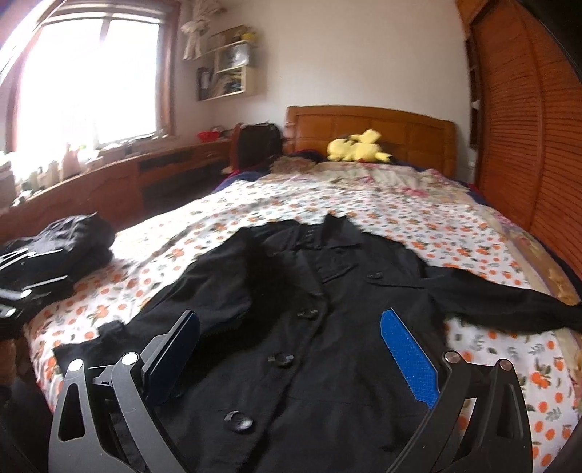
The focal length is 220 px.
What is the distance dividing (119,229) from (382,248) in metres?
1.30

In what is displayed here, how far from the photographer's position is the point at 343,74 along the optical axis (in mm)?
1476

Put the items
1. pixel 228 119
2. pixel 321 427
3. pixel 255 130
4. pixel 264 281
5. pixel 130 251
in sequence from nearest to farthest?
pixel 321 427 → pixel 264 281 → pixel 130 251 → pixel 255 130 → pixel 228 119

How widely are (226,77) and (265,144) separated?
97.2 centimetres

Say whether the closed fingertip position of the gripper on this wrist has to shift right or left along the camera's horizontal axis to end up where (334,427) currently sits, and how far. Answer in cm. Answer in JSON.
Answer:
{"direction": "right", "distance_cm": 3.8}

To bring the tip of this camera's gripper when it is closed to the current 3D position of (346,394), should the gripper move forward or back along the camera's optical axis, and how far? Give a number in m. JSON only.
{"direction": "forward", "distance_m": 0.054}

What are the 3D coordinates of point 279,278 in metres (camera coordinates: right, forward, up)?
(-0.021, 0.403, -0.056)

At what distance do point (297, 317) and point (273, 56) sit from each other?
231.7cm

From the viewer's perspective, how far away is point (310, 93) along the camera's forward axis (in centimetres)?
165.8

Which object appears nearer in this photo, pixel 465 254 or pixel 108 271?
pixel 108 271

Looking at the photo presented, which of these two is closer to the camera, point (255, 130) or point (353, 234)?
point (353, 234)

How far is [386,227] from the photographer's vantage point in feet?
2.04

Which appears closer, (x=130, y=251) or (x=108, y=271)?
(x=108, y=271)

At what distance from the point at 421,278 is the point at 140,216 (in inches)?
55.64

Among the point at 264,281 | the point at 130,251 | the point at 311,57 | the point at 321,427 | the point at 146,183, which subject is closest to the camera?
the point at 321,427

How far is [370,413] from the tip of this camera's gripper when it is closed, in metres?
0.14

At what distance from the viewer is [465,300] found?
281mm

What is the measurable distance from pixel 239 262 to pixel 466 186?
1.62m

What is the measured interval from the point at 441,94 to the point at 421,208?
142.3cm

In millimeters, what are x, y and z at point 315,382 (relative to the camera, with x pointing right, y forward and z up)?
(26, 208, -145)

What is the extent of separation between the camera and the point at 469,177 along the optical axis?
1.43 metres

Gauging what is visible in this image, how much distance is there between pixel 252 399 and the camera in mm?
188

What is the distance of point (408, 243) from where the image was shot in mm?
532

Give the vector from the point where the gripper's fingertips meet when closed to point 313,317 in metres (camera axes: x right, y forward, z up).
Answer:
(0.031, 0.182, -0.064)

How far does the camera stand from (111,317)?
287mm

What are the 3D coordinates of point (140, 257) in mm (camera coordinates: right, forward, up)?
(-386, 478, -25)

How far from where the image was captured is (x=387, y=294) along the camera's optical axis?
345 millimetres
